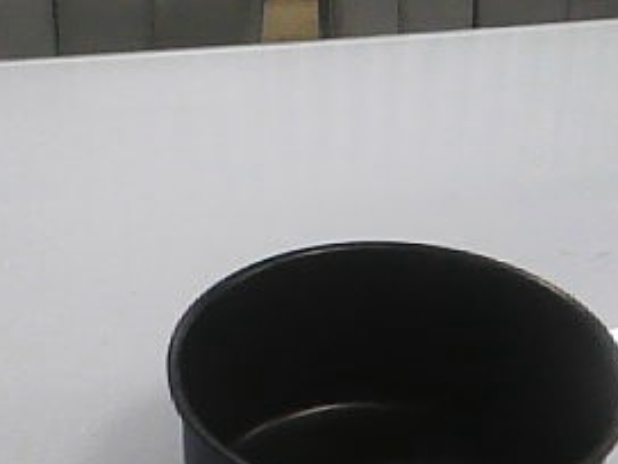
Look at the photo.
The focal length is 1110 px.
Can you tell how far the spot at pixel (271, 324) is from the camera? Tell me briefly.
=> 48.0 centimetres.
Give the depth of the spot at pixel (485, 1) relative to the camera. Tell me briefly.
=> Close to 146.8 centimetres.
Give the depth of the spot at pixel (119, 253) relative to the camera. Answer in a sentence.
=> It's roughly 64.5 centimetres from the lens.
